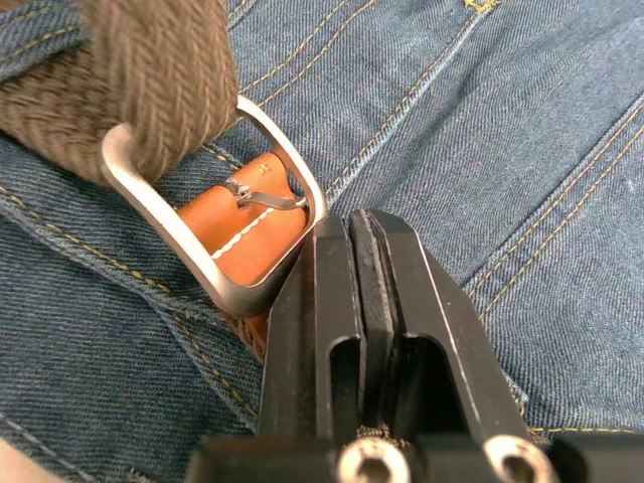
(1) depth check: the point at 456,96 beyond the point at 490,234?
Solution: yes
(2) Which one is closer up, the point at 17,283 or the point at 608,138?
Solution: the point at 17,283
(3) The point at 216,254 is how far from the camera? A rough figure will do. Don't use digits.
Solution: three inches
(4) Is the point at 459,190 further back in the scene than the point at 105,243?
Solution: yes
(5) Estimate the distance that separates the point at 216,254 and the point at 17,283. A rough figure will do. Don't use digits.
Solution: two inches
